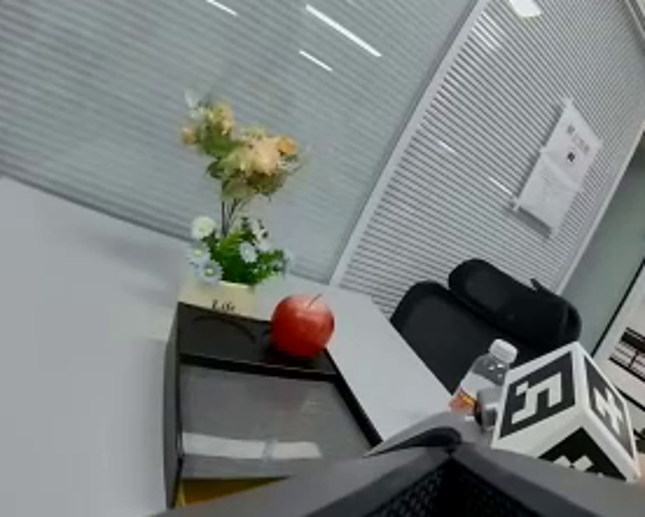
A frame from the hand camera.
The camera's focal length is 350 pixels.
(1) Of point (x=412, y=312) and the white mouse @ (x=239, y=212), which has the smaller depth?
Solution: Not found.
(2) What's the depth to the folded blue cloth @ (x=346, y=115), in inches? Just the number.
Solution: Folded blue cloth not found.
(3) What's the depth of point (x=529, y=328) in this frame, in inches? Just the number.
Solution: 31.6
(4) Do you see an apple anywhere?
Solution: Yes.
